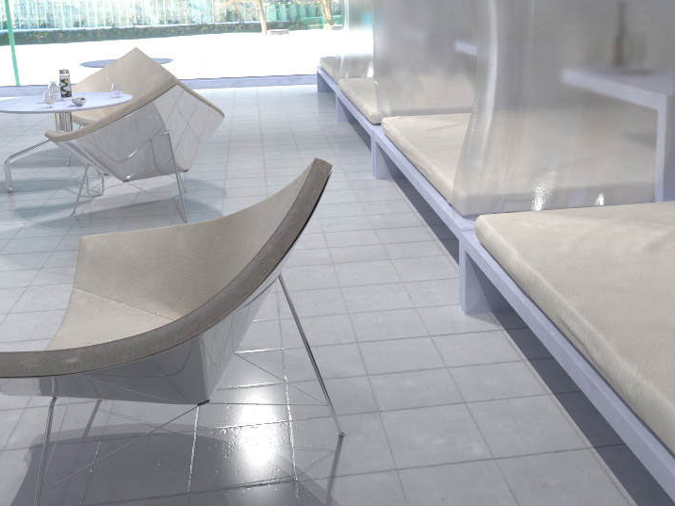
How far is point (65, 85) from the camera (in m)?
5.009
